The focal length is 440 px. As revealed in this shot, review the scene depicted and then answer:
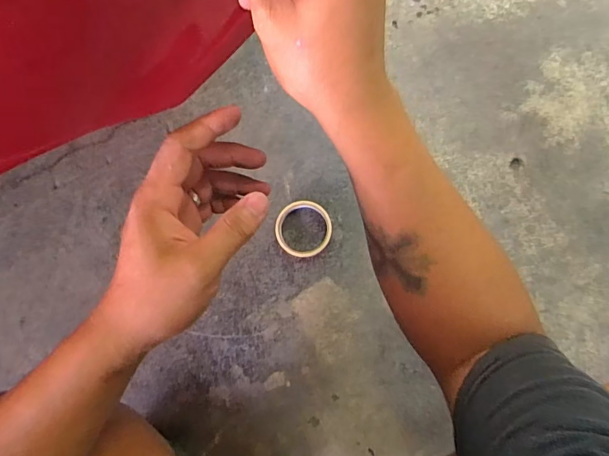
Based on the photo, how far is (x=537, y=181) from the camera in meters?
0.729

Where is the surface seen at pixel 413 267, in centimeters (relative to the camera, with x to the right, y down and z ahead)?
(7.9, 2.8, 32.0)

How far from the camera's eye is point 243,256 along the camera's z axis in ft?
2.433

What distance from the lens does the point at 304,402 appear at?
2.366 feet

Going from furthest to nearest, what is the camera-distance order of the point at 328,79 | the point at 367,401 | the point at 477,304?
1. the point at 367,401
2. the point at 477,304
3. the point at 328,79

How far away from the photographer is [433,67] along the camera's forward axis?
0.757 m

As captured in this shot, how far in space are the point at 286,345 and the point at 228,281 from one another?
5.62 inches

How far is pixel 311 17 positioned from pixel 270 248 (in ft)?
1.695

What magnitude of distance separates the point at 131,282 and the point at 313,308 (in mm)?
479

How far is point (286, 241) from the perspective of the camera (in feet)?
2.424

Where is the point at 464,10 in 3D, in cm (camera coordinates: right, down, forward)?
(28.0, -37.9, 77.0)

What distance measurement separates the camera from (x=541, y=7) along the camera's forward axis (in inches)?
29.81

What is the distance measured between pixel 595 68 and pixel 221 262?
77.0 centimetres

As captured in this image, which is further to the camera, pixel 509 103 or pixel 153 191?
pixel 509 103

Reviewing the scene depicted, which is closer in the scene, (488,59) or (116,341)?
(116,341)

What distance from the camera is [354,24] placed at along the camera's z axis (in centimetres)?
24.7

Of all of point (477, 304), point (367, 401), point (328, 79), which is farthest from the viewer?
point (367, 401)

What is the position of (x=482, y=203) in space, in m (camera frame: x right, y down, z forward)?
(0.294, -0.040, 0.731)

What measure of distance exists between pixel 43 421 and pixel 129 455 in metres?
0.151

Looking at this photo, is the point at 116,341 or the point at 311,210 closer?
the point at 116,341

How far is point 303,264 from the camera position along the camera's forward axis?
730 mm

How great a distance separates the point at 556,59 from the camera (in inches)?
29.19

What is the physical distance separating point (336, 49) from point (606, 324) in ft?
2.296
